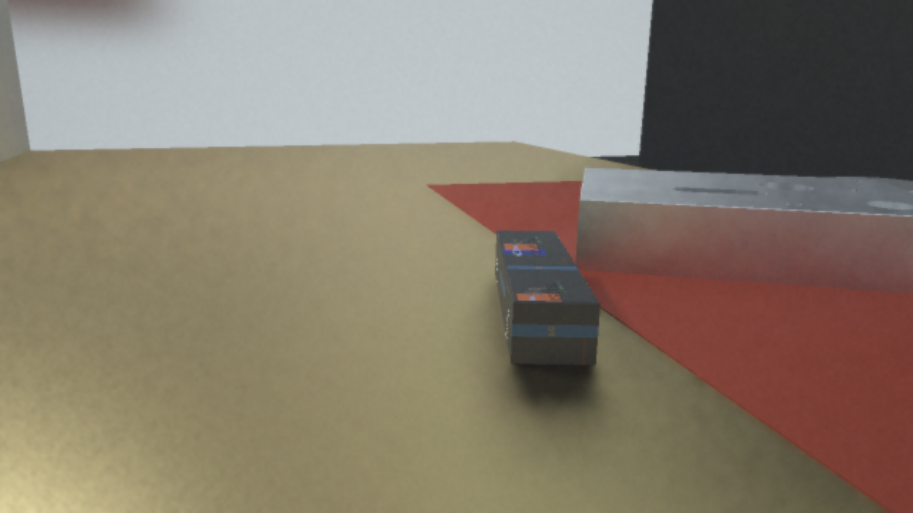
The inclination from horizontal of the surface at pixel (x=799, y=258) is 90 degrees.
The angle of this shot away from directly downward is 75 degrees.
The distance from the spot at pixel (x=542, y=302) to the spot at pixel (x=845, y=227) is 8.3 inches.
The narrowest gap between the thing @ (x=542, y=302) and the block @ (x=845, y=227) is 0.7 inches.
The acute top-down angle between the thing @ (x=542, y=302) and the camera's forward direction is 0 degrees.
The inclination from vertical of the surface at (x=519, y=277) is 90 degrees.
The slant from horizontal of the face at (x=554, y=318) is 90 degrees.
